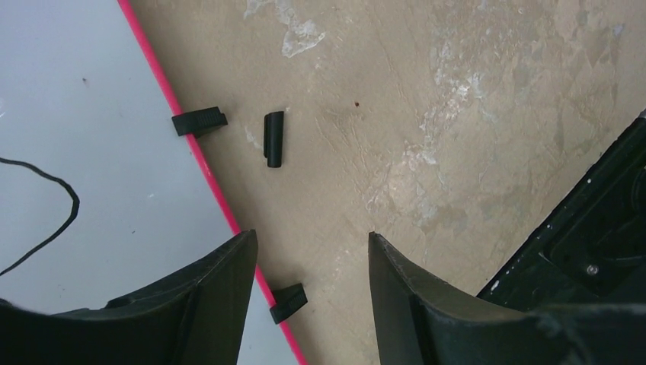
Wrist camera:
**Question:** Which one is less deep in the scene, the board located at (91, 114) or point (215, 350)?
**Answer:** point (215, 350)

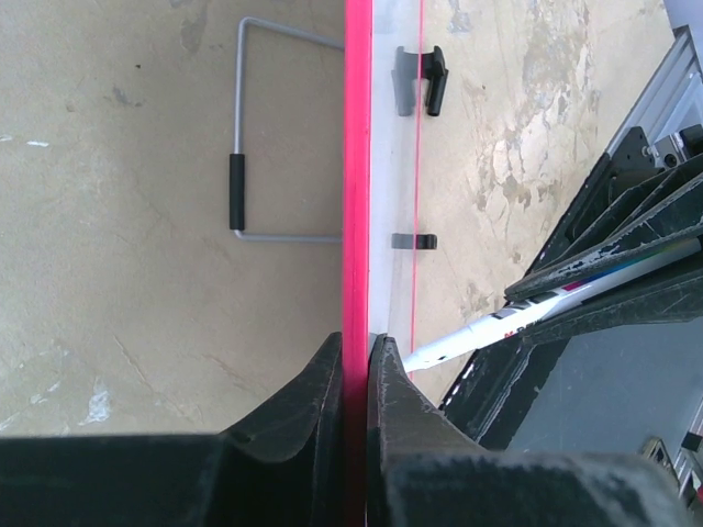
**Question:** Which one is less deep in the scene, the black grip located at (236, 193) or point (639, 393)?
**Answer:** the black grip located at (236, 193)

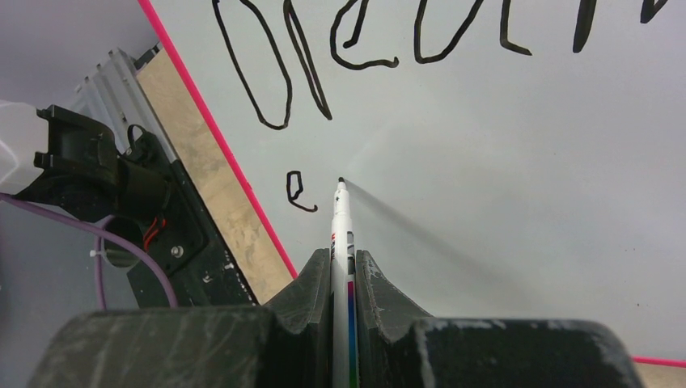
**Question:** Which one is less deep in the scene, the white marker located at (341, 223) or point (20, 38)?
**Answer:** the white marker located at (341, 223)

